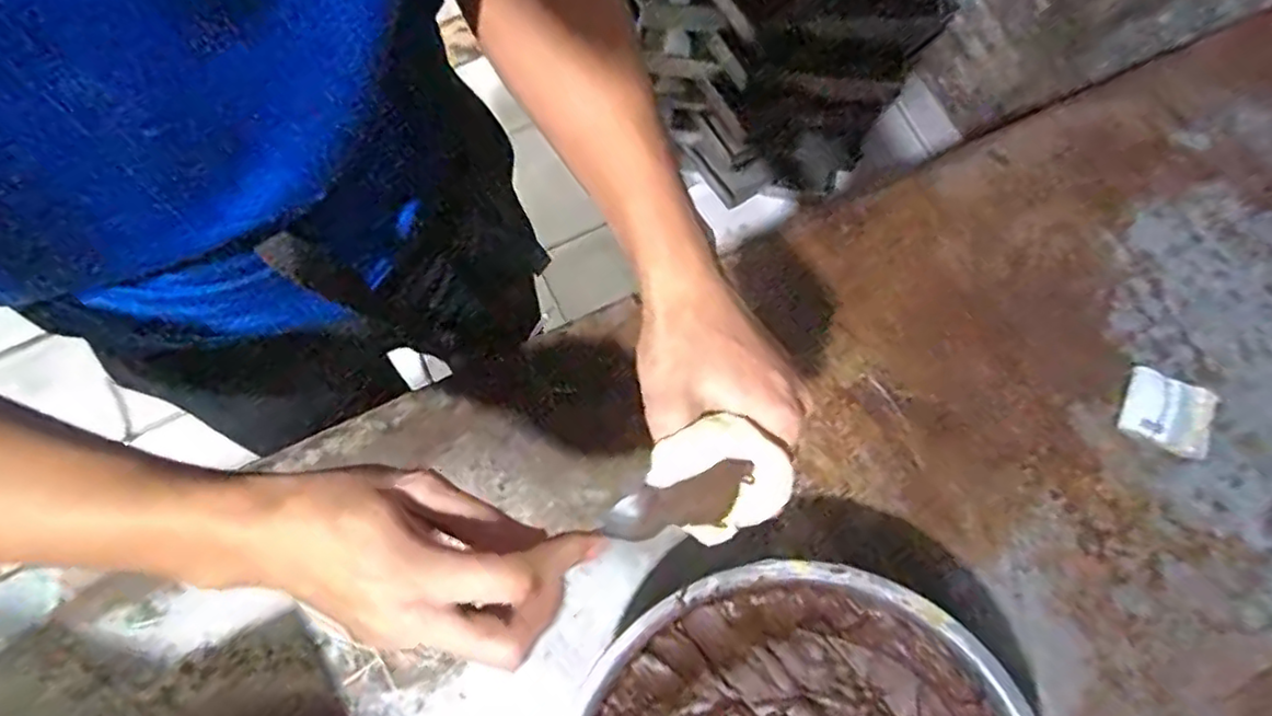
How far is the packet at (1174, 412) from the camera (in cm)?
64.6
